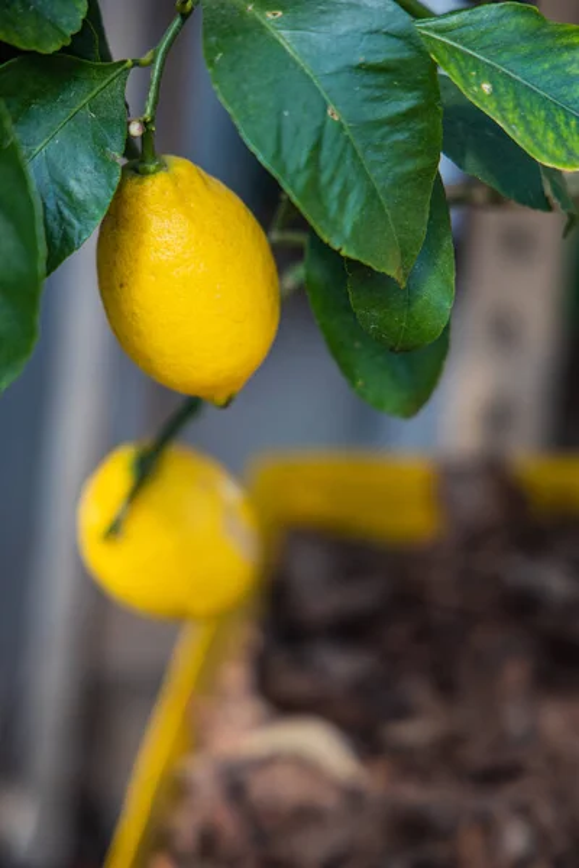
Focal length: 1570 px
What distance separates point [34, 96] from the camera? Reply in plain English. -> From the viewpoint of this photo, point [34, 96] is 462 millimeters away.
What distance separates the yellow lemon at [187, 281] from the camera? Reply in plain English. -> From the viewpoint of this photo, the yellow lemon at [187, 281] is 487 millimeters away.
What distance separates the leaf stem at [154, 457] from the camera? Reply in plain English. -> From the viewpoint of this photo, the leaf stem at [154, 457] is 665 millimeters away.
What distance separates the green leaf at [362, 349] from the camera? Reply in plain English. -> From the viewpoint of this photo, the green leaf at [362, 349] is 547 millimeters away.
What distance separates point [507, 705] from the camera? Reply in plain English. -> From the viewpoint of this photo, point [507, 705] is 868 millimeters away.
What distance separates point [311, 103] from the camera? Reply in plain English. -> From the viewpoint of this photo, point [311, 103] is 438 millimeters away.
